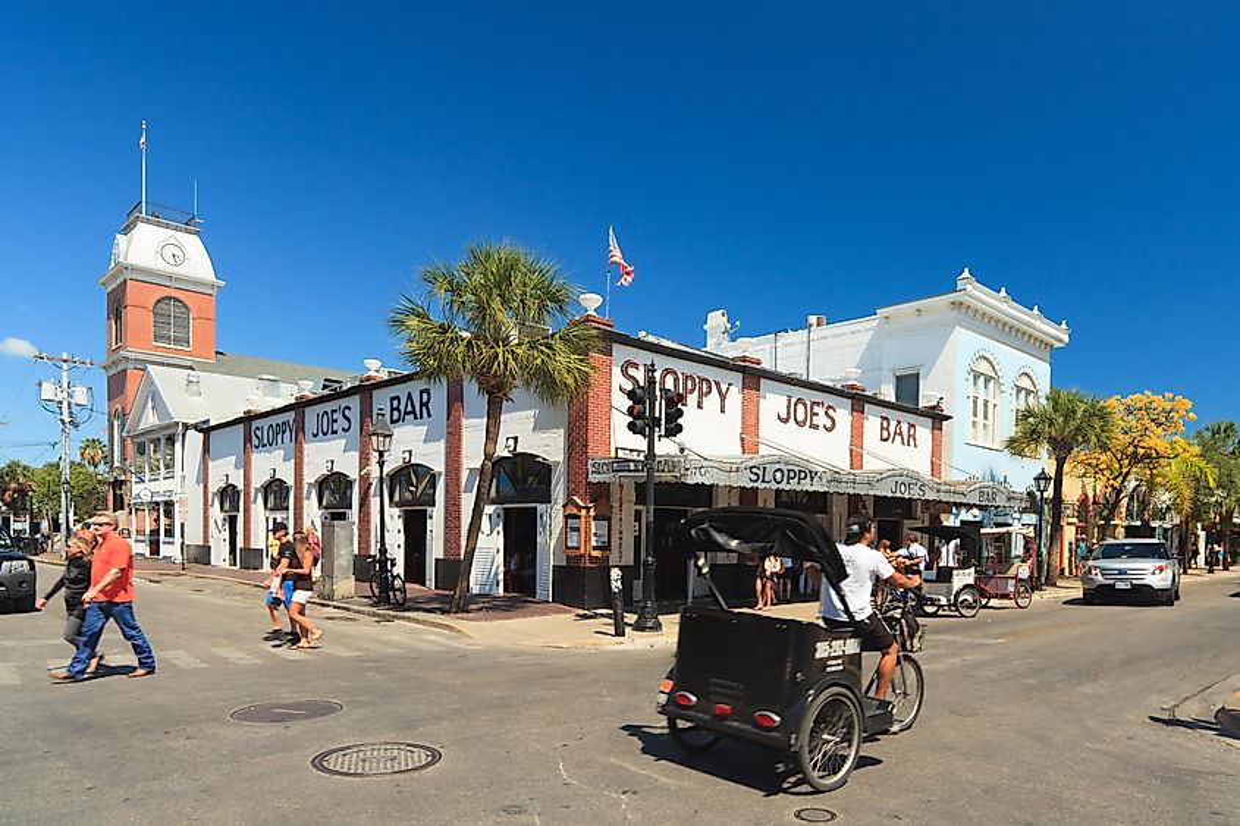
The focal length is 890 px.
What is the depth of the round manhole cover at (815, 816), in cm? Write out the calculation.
Edges: (792, 814), (837, 814)
True size ≈ 28.4 cm
Apparent size = 837 − 792 = 45 px
Distance = focal length × true size / apparent size = 890 × 28.4 / 45 = 561.7 cm
